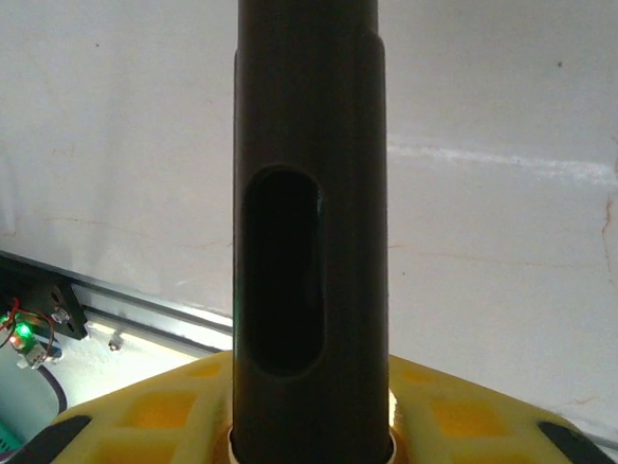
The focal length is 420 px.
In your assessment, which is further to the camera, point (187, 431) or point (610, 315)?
point (610, 315)

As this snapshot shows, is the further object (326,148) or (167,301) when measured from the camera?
(167,301)

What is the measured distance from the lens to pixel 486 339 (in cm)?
20.1

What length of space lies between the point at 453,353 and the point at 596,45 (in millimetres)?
150

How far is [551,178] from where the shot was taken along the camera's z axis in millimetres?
148

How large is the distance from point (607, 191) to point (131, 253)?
0.840 feet

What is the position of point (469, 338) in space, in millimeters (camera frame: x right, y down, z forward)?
(79, 52, 205)

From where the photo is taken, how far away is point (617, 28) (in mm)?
118

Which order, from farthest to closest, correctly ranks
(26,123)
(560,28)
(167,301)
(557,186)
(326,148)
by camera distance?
(167,301) → (26,123) → (557,186) → (560,28) → (326,148)

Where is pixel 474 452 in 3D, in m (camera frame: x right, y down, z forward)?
(0.024, 0.032, 0.061)

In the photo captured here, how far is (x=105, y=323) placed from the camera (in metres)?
0.344

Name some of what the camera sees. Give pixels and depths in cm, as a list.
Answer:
- brush handle (309, 182): 5.6 cm

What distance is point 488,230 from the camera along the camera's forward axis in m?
0.168

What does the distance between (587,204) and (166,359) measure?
1.005 ft

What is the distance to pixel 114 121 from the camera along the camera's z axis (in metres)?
0.210

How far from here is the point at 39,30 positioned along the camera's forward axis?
7.68 inches

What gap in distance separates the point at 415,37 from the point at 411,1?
0.011 metres

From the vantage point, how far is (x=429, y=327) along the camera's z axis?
0.691ft
